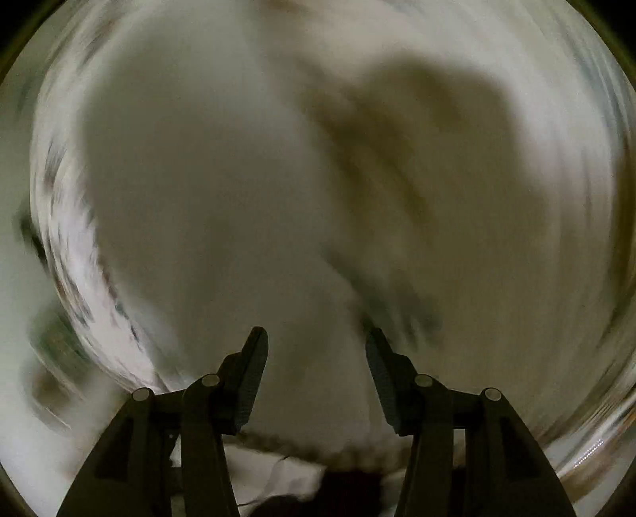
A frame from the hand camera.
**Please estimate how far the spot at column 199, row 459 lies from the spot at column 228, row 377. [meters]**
about 0.039 meters

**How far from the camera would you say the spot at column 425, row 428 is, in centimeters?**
about 5.4 centimeters

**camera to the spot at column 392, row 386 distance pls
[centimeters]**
about 7.8 centimeters

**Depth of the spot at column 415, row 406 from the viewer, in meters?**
about 0.069 meters

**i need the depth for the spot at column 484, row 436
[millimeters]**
about 48 millimeters

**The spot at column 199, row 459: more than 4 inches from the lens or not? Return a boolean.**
false

